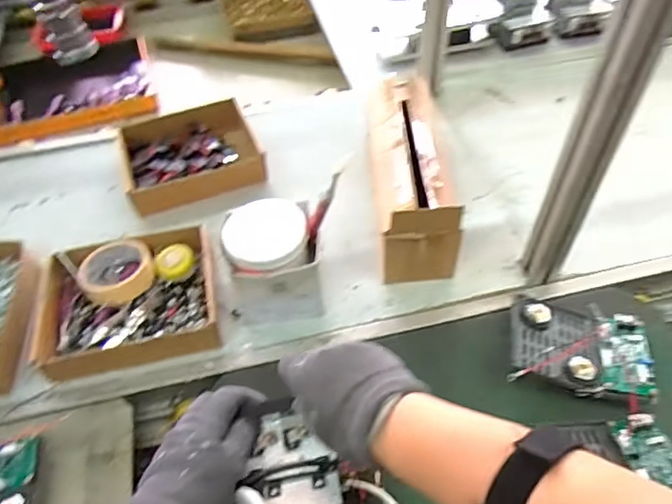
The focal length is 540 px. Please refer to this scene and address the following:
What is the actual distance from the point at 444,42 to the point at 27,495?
90.4 centimetres

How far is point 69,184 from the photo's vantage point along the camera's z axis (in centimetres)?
94.2

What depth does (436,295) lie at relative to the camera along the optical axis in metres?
0.735

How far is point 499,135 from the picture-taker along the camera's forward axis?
0.926 meters

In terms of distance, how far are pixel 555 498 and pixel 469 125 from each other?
78.4cm

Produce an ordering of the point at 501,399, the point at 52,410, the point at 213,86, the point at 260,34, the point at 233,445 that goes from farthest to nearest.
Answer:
the point at 260,34
the point at 213,86
the point at 52,410
the point at 501,399
the point at 233,445

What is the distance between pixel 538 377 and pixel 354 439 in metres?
0.326

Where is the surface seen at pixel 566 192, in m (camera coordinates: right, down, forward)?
(0.255, -0.066, 0.596)

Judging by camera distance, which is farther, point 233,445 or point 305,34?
point 305,34

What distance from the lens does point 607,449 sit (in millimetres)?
579

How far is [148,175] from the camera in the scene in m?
0.892

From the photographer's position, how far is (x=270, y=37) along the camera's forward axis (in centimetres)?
141.9

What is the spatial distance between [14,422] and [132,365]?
13.9cm

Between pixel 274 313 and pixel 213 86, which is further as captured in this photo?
pixel 213 86

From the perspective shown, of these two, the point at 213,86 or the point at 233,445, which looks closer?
the point at 233,445

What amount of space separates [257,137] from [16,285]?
0.411 m

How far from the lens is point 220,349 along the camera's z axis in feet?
2.269

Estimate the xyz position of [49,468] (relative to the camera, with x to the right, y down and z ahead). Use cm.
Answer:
(-31.4, 23.7, 59.0)

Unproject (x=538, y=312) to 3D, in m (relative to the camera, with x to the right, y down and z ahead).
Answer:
(0.250, 0.075, 0.664)

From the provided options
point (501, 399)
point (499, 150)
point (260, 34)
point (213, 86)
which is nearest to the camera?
point (501, 399)

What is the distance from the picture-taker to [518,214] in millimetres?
805

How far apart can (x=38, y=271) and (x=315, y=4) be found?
3.033 ft

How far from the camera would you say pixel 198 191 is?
2.881 feet
